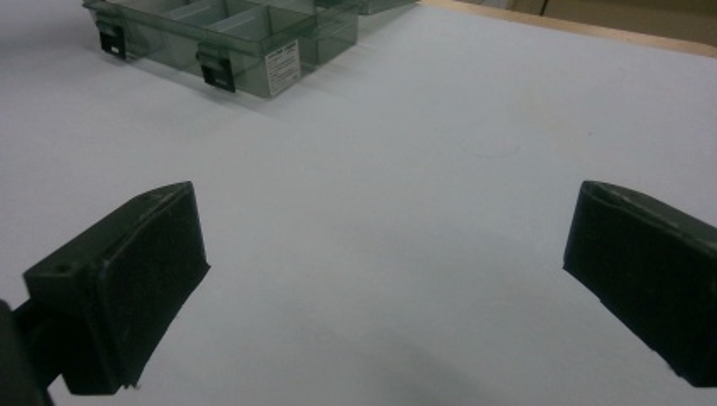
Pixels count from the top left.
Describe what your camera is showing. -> Two dark gripper fingers are spread apart over a mostly bare white surface, with a see-through compartment case near the top left.
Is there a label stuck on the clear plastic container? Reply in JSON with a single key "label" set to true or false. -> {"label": true}
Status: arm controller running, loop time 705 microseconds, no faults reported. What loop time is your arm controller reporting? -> The reported loop time is 705 microseconds.
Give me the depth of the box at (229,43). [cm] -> 23.9 centimetres
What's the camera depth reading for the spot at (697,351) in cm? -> 6.3 centimetres
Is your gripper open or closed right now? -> It's open
